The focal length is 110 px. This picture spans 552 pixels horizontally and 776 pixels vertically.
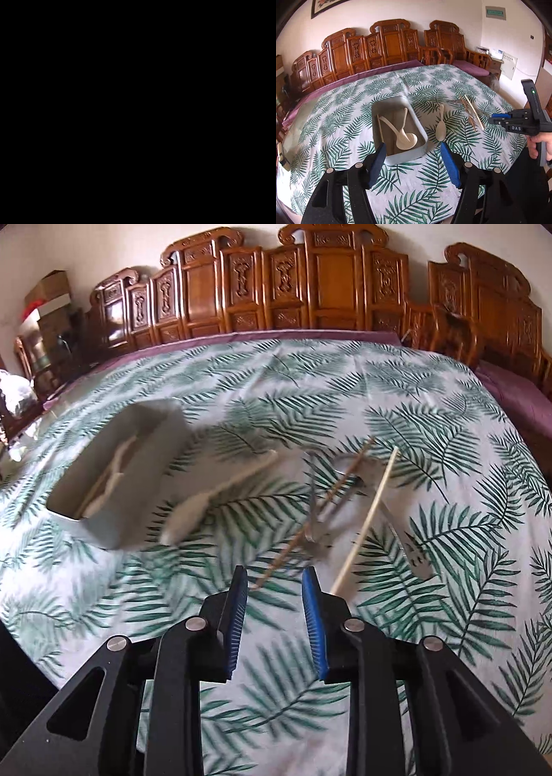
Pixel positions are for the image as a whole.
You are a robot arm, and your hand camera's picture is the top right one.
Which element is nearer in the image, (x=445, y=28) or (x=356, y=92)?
(x=356, y=92)

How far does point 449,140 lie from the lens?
0.938 feet

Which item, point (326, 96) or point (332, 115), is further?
point (326, 96)

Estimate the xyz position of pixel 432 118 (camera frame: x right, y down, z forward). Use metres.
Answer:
(0.061, 0.004, 0.353)

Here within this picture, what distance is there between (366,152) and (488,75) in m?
1.51

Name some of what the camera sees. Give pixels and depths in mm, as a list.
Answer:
- cream fork (404, 124): 319 mm
- round table (345, 96): 497 mm
- cream spoon (403, 140): 263 mm
- chopstick (379, 128): 322 mm
- grey rectangular tray (394, 119): 352 mm

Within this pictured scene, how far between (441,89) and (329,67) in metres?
1.43

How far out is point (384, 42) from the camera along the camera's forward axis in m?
1.05

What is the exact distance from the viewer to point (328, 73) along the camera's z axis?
0.98m

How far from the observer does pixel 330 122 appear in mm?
357

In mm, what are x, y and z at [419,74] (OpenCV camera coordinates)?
(35, -277, 641)

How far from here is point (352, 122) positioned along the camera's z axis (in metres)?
0.35

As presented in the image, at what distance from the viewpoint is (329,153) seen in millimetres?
252

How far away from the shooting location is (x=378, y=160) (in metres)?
0.09

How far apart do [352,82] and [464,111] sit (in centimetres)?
71.2

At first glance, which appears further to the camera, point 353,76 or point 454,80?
point 353,76

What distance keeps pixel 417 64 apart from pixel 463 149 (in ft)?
3.72

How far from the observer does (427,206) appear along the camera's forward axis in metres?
0.16
